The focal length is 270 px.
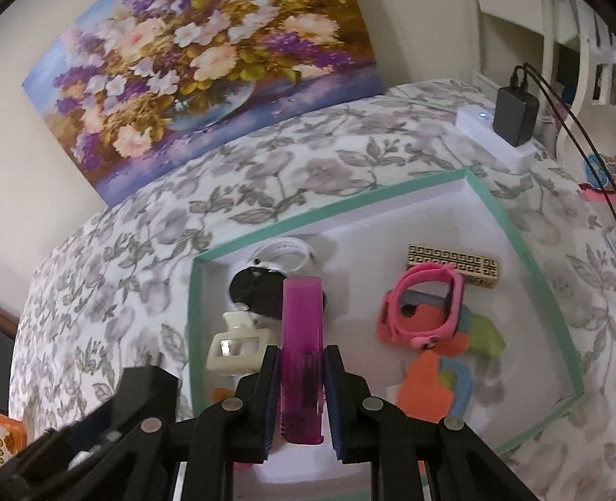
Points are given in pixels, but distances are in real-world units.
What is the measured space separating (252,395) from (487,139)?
36.5 cm

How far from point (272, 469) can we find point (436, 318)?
16.8 cm

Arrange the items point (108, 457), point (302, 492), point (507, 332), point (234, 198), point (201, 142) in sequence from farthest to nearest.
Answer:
point (201, 142)
point (234, 198)
point (507, 332)
point (302, 492)
point (108, 457)

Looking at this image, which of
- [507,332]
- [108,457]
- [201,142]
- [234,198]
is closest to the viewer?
[108,457]

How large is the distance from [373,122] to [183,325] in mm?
361

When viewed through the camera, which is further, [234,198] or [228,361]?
[234,198]

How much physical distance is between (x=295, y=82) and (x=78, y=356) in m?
0.546

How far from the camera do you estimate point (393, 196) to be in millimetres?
243

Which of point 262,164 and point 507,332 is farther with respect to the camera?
point 262,164

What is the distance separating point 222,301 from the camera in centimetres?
24.7

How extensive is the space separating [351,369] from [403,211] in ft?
0.508

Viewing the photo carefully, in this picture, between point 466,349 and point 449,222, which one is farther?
point 449,222

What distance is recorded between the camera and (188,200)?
366 millimetres

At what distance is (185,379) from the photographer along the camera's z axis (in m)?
0.215

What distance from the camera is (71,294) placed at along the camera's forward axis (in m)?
0.359

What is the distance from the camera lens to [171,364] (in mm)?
227

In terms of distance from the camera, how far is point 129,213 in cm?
41.8

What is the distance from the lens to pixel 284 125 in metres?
0.407

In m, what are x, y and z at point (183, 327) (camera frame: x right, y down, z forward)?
(-0.129, 0.078, 0.247)

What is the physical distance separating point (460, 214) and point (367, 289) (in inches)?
4.81

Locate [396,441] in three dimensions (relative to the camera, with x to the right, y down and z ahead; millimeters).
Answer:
(25, 51, 56)

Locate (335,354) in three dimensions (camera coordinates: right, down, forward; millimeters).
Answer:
(12, 44, 108)

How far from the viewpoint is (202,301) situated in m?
0.240
